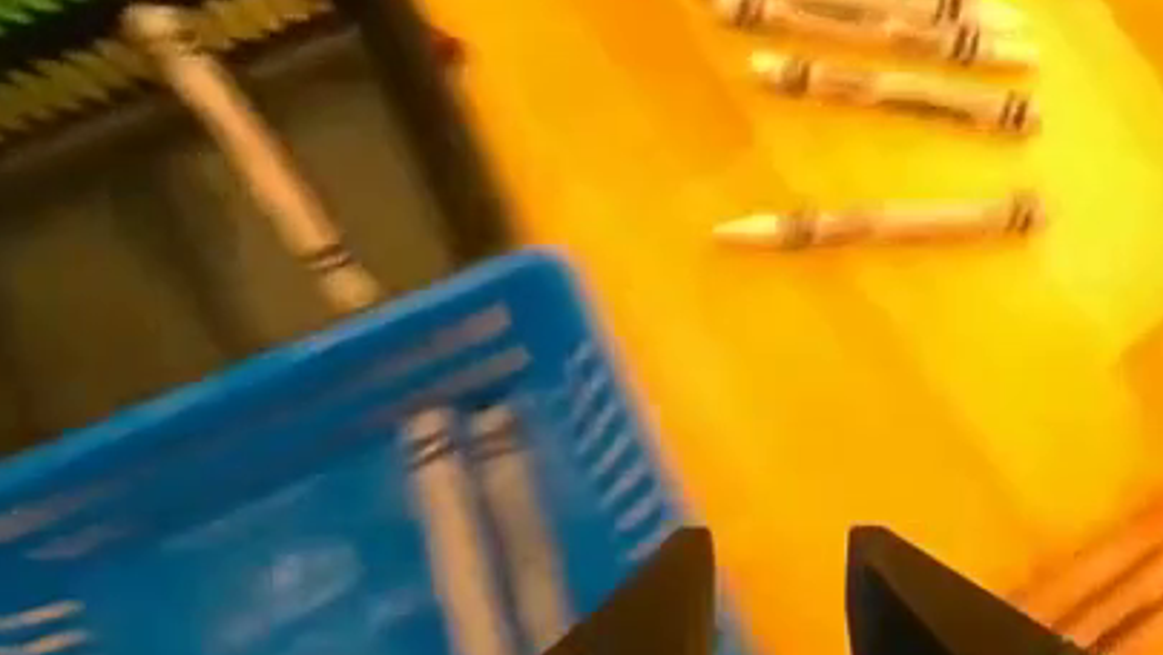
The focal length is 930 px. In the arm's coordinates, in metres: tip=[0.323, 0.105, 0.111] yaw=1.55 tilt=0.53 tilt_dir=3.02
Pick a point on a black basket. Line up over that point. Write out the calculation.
Black basket: at (38, 268)
Spot straight below the gripper: (717, 554)
Gap right in the image: about -0.172 m
Gap up in the image: about 0.070 m
Image right, in the arm's axes = (cos(yaw), sin(yaw)) = (cos(1.55), sin(1.55)) = (0.021, 1.000)
Image up, in the arm's axes = (-sin(yaw), cos(yaw)) = (-1.000, 0.021)
Move = gap right * image right + gap up * image up = -0.172 * (0.021, 1.000) + 0.070 * (-1.000, 0.021) = (-0.074, -0.171) m
New position = tip + move = (0.323, 0.105) + (-0.074, -0.171) = (0.249, -0.066) m
Distance to move = sqrt((-0.074)^2 + (-0.171)^2) = 0.186 m
Lined up before the move (within 0.02 m)? 0.186 >= 0.02, so no
